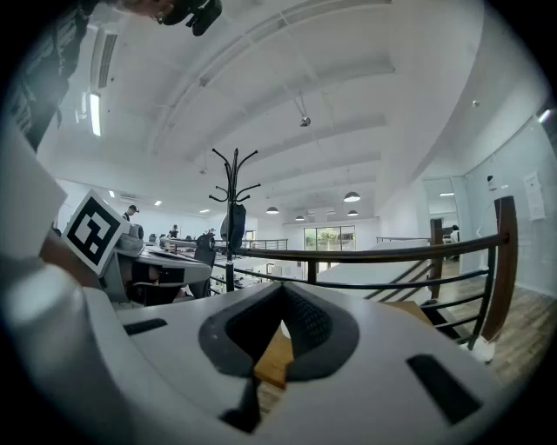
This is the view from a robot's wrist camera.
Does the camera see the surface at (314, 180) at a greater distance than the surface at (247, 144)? yes
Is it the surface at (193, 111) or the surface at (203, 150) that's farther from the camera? the surface at (203, 150)
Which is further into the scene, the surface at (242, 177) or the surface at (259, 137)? the surface at (242, 177)
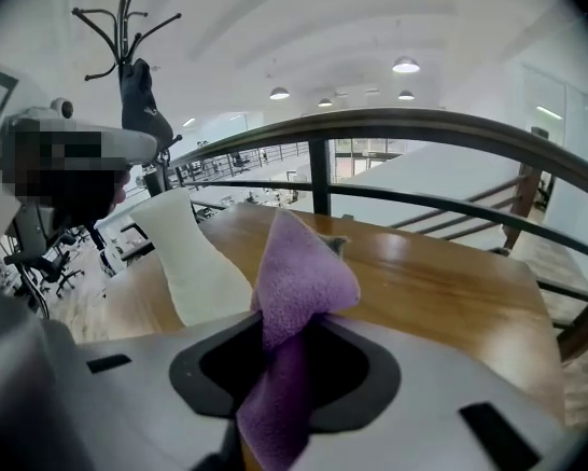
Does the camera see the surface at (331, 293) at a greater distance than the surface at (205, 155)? no
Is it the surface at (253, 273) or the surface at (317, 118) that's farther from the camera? the surface at (317, 118)
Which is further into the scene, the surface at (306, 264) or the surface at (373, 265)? the surface at (373, 265)
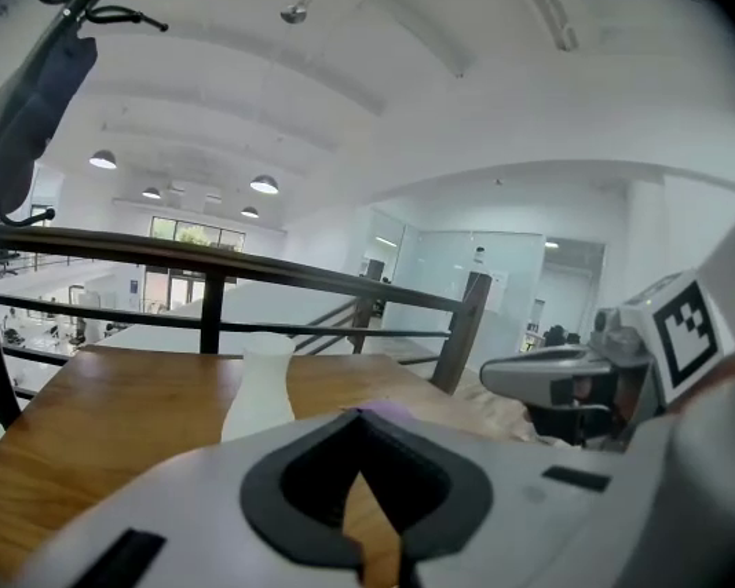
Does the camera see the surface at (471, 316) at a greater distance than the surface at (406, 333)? yes
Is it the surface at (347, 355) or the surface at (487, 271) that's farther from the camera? the surface at (487, 271)
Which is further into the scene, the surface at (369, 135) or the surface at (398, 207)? the surface at (398, 207)
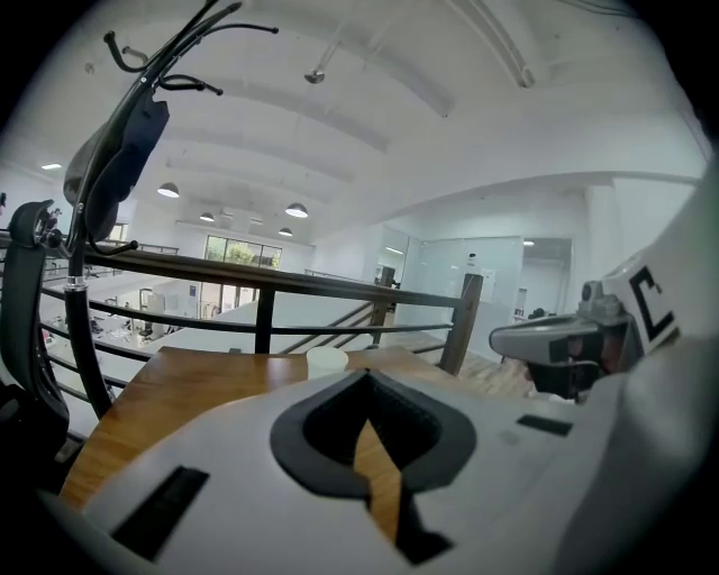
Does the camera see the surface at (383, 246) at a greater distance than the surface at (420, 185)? yes
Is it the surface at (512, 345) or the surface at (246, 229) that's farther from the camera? the surface at (246, 229)
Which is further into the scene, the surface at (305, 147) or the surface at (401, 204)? the surface at (305, 147)
